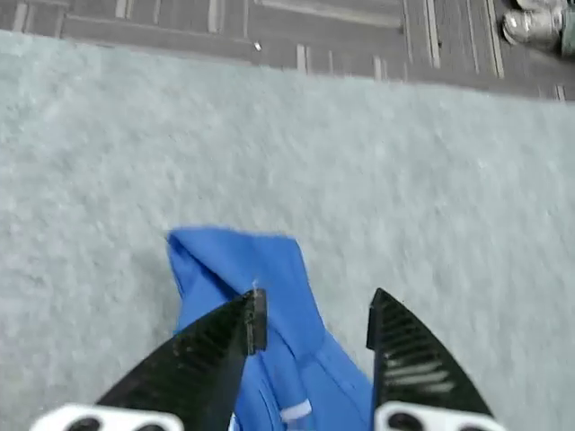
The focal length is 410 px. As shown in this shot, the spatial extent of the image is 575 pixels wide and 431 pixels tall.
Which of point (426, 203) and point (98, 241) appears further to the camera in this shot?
point (426, 203)

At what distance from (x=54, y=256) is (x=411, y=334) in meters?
0.215

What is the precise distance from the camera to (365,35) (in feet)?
3.068

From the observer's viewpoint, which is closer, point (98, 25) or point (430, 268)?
point (430, 268)

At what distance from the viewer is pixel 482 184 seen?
310mm

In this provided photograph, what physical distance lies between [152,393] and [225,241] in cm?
14.6

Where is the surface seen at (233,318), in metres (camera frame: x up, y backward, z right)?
(-0.029, -0.111, -0.012)

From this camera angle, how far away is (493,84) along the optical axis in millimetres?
1000

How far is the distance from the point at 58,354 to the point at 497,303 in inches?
11.51

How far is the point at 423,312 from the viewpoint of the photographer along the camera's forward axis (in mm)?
286

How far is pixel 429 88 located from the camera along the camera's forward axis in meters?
0.310

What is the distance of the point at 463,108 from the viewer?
315mm

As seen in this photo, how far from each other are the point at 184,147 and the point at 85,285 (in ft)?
0.337

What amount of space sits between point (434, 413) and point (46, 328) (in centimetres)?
22.8

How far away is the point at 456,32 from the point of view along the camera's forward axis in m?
1.000

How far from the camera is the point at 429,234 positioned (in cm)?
29.6

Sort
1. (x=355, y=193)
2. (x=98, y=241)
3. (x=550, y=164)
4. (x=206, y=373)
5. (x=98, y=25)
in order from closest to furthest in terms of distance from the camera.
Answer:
(x=206, y=373)
(x=98, y=241)
(x=355, y=193)
(x=550, y=164)
(x=98, y=25)

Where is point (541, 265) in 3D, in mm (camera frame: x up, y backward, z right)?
(-41, -312, 200)

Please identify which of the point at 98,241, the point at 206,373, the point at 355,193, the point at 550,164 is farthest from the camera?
the point at 550,164

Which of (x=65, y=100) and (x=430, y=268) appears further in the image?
(x=430, y=268)

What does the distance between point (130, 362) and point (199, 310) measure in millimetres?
60

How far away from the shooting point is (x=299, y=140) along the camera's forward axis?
0.933 ft

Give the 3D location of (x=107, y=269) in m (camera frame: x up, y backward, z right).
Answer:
(-0.035, -0.245, -0.102)
